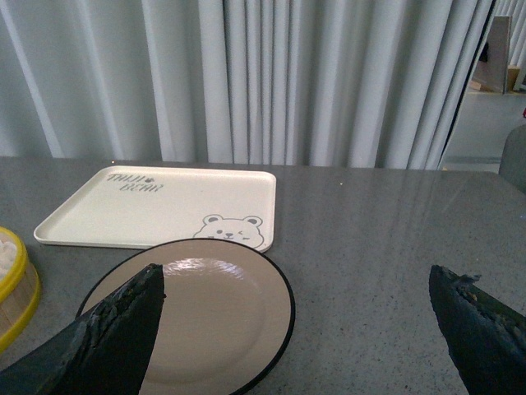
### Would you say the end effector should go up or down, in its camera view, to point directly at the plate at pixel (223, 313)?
Down

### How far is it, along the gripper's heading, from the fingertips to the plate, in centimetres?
18.2 cm

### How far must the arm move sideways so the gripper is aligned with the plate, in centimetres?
Left by 5.4 cm

